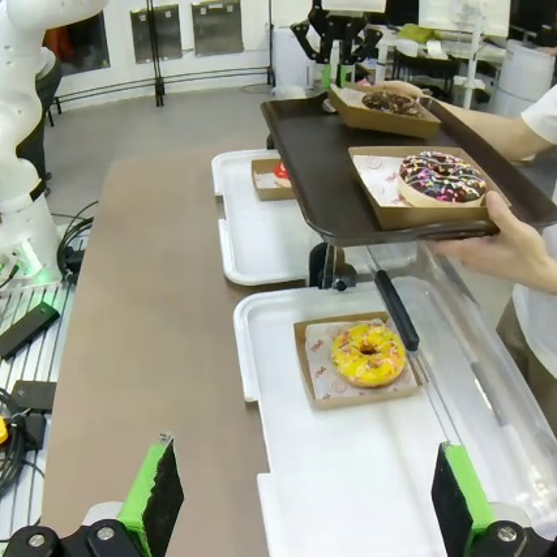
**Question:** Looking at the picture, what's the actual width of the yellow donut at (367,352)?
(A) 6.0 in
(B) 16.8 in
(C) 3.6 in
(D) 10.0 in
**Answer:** C

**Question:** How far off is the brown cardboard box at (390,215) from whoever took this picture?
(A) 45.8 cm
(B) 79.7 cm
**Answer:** A

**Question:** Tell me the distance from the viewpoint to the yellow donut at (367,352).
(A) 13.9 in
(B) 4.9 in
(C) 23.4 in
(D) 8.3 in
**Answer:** C

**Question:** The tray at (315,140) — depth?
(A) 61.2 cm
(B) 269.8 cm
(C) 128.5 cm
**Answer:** A

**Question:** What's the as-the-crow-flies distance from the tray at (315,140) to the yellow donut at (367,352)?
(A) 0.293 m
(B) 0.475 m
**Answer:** A

